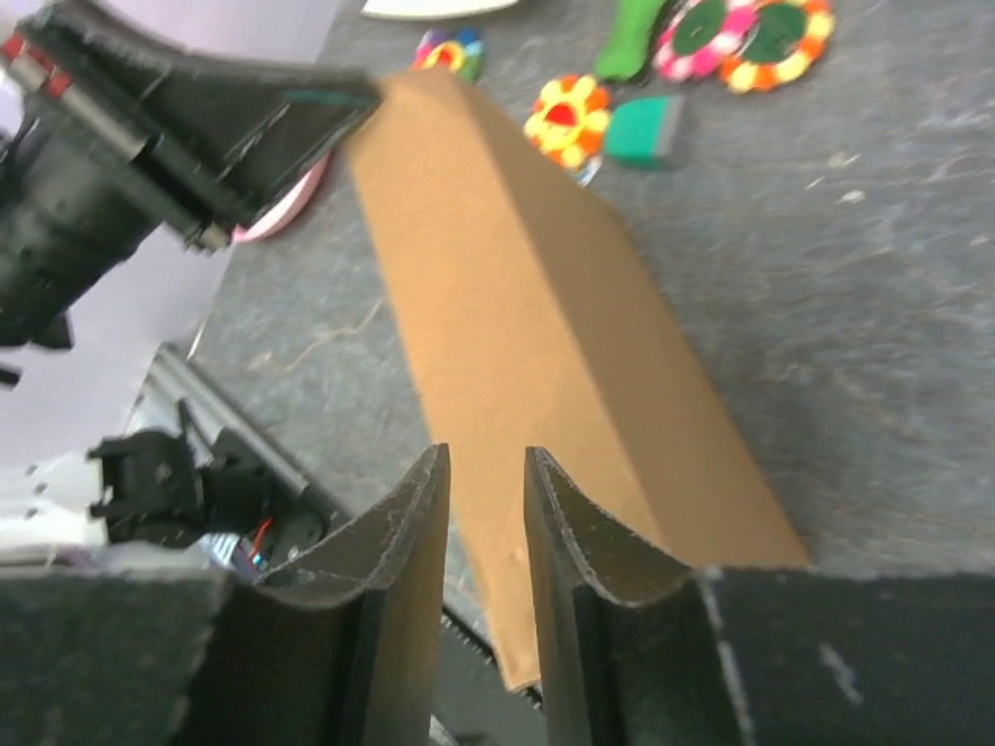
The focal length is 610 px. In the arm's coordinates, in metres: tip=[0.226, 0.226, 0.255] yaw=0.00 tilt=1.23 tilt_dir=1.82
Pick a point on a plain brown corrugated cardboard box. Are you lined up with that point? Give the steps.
Plain brown corrugated cardboard box: pixel (540, 333)
Where the gripper would land, going straight down: (595, 481)
Error right in the picture ≈ -0.016 m
Error up in the picture ≈ 0.053 m
Picture right, in the arm's axes = (cos(yaw), sin(yaw)) = (cos(0.00), sin(0.00)) = (1.000, 0.000)
Picture up, in the arm's axes = (-sin(yaw), cos(yaw)) = (0.000, 1.000)
Move = error right × picture right + error up × picture up = -0.016 × (1.000, 0.000) + 0.053 × (0.000, 1.000) = (-0.016, 0.053) m
Target = tip + move = (0.226, 0.226) + (-0.016, 0.053) = (0.210, 0.279) m
Distance to move = √((-0.016)² + 0.053²) = 0.055 m
Lined up (within 0.02 m)? 0.055 ≥ 0.02, so no
